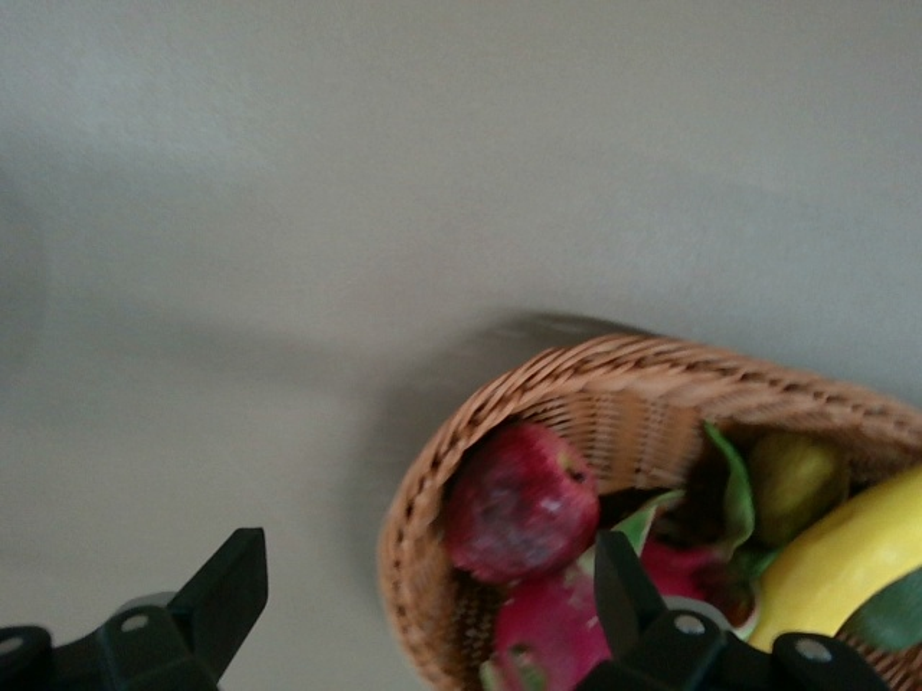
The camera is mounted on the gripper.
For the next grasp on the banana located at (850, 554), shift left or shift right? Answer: Right.
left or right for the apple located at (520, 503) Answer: Right.
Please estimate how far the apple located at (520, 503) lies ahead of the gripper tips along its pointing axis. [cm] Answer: 9.3 centimetres.
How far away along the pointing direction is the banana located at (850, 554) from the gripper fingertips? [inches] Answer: 3.7 inches.
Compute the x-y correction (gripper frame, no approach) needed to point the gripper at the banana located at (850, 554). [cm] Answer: Right by 19.3 centimetres, down by 4.3 centimetres.
